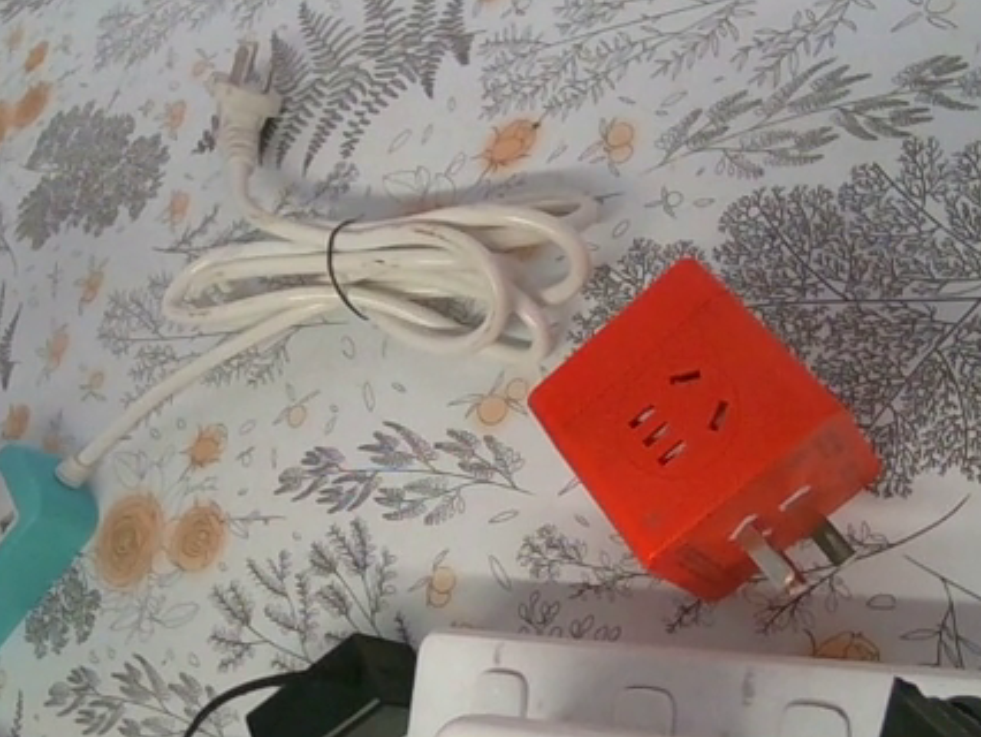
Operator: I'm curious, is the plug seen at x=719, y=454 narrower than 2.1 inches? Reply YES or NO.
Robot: NO.
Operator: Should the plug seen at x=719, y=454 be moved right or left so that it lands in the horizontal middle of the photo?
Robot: Left.
